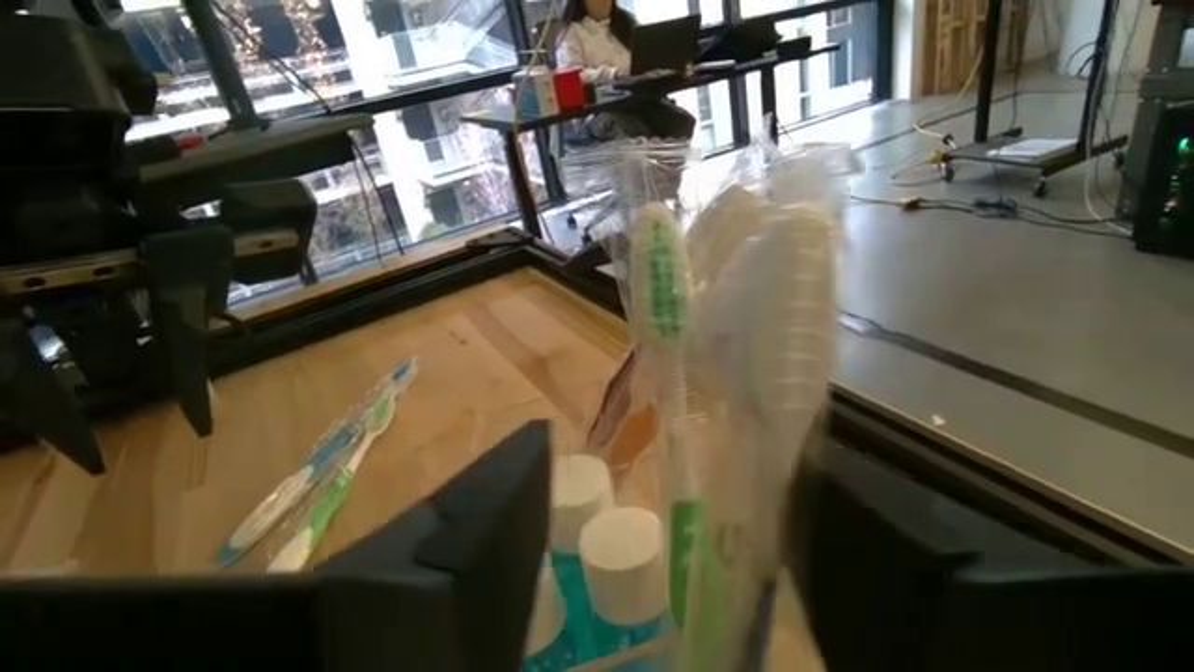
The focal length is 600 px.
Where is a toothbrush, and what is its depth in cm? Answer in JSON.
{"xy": [346, 432], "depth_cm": 39.5}
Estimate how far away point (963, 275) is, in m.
2.126
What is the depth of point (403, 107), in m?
3.140
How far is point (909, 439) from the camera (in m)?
0.279
